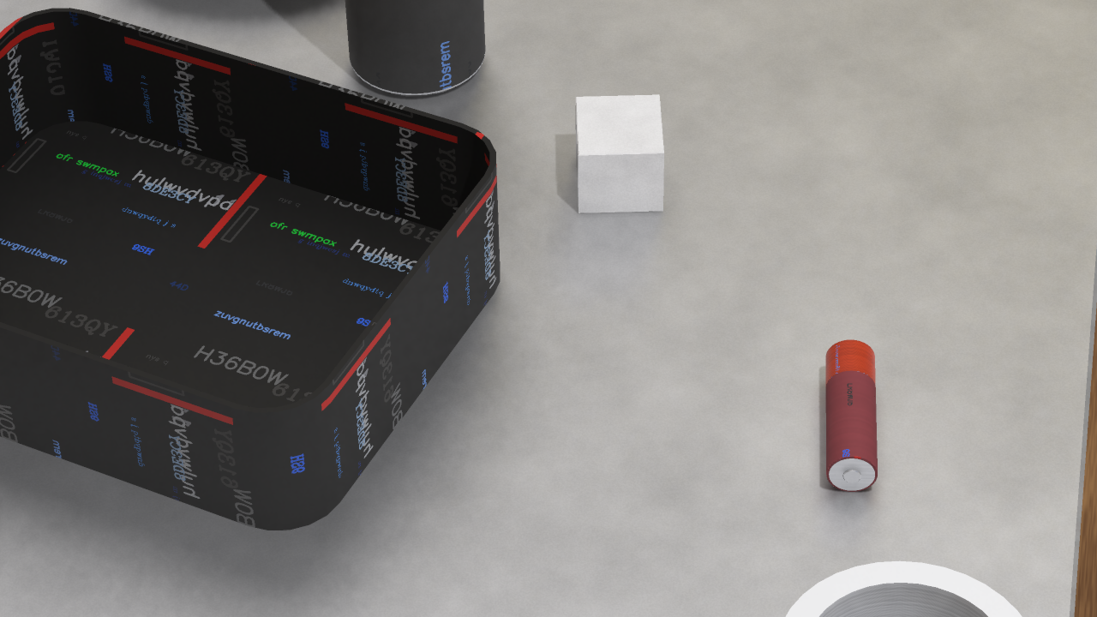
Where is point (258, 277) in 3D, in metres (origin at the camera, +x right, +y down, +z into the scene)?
(-0.129, -0.014, 1.306)

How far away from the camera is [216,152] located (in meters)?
1.363

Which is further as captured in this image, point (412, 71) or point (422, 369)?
point (412, 71)

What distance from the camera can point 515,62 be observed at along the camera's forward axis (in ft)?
4.665

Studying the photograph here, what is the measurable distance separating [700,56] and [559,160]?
104 mm

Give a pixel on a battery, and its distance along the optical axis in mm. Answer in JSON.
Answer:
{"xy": [851, 416], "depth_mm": 1210}

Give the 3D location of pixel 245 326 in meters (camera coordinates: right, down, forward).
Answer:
(-0.133, 0.008, 1.282)

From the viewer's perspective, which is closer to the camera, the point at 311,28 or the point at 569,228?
the point at 569,228

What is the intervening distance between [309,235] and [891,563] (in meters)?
0.345

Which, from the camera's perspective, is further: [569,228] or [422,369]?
[569,228]

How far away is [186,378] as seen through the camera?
1259 millimetres

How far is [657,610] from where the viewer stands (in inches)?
45.72

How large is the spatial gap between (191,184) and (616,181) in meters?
0.198

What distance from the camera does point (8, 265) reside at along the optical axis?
1314 millimetres

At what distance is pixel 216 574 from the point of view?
1.179 m

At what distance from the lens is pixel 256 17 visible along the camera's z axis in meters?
1.452

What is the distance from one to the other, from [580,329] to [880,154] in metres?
0.183

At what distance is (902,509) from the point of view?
1.200 metres
